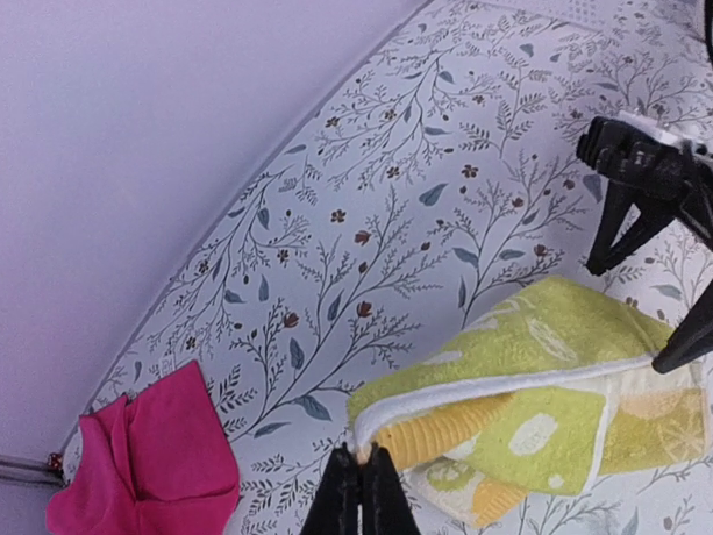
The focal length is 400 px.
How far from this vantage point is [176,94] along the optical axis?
0.368 metres

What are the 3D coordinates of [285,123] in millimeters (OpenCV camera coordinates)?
(-94, -189, 495)

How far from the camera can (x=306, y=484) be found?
11.95 inches

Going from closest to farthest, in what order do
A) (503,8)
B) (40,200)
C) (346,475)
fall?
(346,475) < (40,200) < (503,8)

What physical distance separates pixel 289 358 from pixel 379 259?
126 millimetres

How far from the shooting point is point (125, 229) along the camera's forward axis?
399 mm

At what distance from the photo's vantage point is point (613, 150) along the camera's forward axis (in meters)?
0.145

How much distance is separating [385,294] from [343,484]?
0.282 metres

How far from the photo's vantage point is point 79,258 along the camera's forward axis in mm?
368

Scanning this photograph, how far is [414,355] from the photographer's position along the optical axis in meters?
0.322

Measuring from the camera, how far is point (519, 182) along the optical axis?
13.94 inches

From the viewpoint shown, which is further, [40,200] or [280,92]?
[280,92]

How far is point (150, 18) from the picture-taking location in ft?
0.988

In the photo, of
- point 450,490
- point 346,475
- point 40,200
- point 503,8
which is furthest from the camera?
point 503,8

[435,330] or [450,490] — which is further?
[435,330]

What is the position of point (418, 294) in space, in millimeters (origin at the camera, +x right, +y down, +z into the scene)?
(54, 24, 343)

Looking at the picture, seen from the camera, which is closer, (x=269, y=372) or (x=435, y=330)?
(x=435, y=330)

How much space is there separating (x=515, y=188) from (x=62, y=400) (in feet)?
1.988

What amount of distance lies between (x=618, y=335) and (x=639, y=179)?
10.8cm

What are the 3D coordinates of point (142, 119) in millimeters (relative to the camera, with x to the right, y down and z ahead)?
(-224, -154, 353)

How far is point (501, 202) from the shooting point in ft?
1.154

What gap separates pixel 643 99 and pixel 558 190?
0.586 feet

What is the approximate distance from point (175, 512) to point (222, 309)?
0.734 feet
